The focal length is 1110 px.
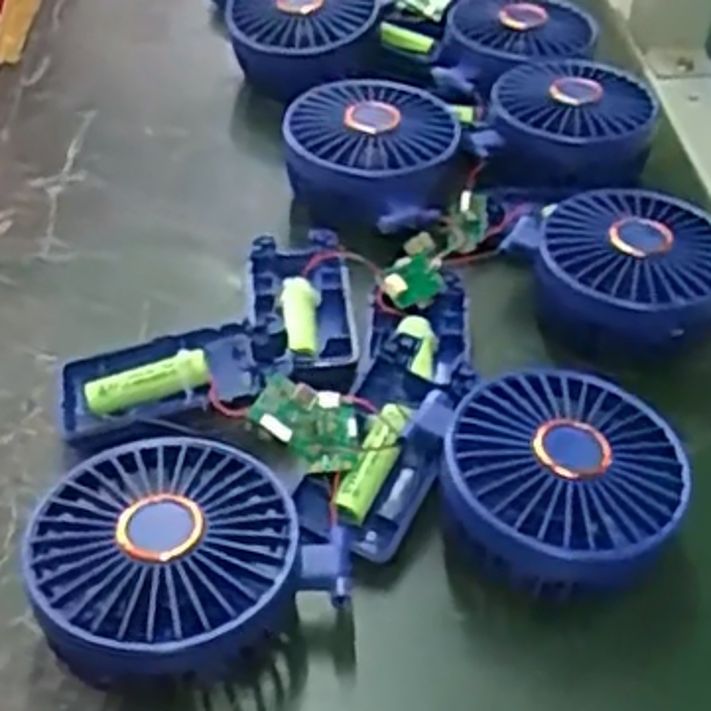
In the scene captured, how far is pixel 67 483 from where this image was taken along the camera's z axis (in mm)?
382

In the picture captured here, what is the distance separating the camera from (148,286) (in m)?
0.53

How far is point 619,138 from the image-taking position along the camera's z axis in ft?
1.85

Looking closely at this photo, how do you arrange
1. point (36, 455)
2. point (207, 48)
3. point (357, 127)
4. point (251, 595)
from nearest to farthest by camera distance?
point (251, 595)
point (36, 455)
point (357, 127)
point (207, 48)

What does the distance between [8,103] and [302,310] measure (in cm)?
24.5

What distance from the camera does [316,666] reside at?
388mm

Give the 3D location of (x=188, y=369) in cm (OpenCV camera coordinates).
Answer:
(-6.7, 0.6, 45.2)

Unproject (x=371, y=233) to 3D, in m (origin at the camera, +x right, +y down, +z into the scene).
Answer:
(0.008, -0.059, 0.542)

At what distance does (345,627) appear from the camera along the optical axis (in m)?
0.40

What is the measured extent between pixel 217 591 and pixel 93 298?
214mm

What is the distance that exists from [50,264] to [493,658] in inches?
11.18

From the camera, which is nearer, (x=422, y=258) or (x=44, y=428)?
(x=44, y=428)

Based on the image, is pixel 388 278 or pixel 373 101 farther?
pixel 373 101

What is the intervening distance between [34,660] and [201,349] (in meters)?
0.14

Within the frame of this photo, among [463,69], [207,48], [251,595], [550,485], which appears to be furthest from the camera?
[207,48]

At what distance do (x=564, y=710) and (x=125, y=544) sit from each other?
0.16 metres

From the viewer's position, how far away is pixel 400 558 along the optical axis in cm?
40.8

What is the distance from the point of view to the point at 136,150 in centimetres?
60.3

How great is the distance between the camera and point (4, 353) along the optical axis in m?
0.49

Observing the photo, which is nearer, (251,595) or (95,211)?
(251,595)

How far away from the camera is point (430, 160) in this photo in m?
0.55

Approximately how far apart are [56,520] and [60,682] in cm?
5.4

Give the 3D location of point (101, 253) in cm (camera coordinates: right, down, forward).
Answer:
(-12.0, -4.8, 53.7)
